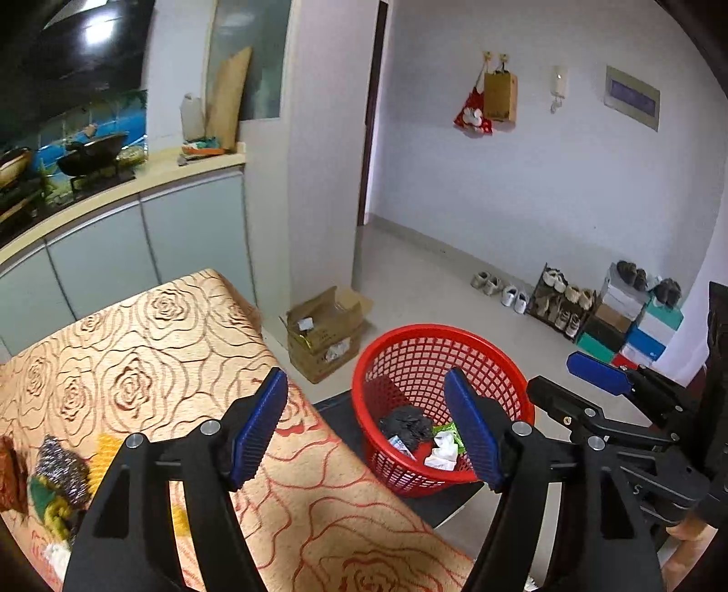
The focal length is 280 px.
Which has the larger depth value, point (480,505) or point (327,393)? point (327,393)
how far between point (518,350) and point (590,190) approx. 1.06 m
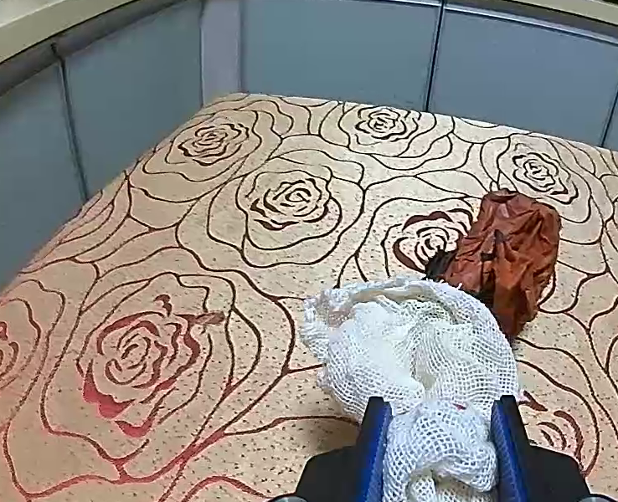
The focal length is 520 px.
Which has the larger depth value, point (558,375) or point (290,257)? point (290,257)
how far between point (38,340) and point (37,374) approx. 0.02 m
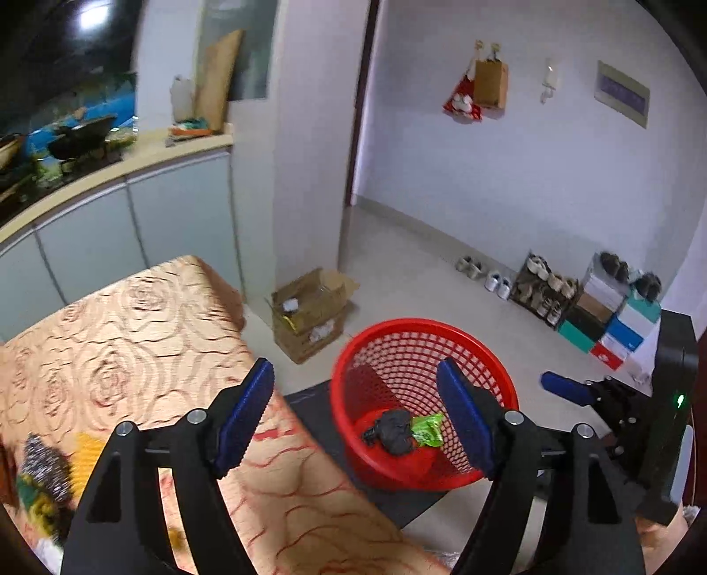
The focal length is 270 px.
Which has the larger depth value, point (229,124) or point (446,311)? point (446,311)
how far between point (374,212) and point (541,99) approx. 1.64 m
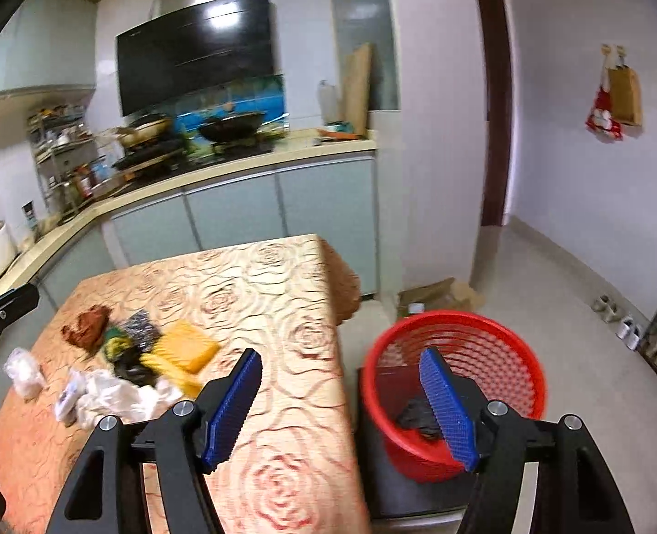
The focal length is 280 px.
Which has the larger depth value, point (332,450) or point (350,173)? point (350,173)
how far between point (147,267) and point (328,392) approx. 0.51 m
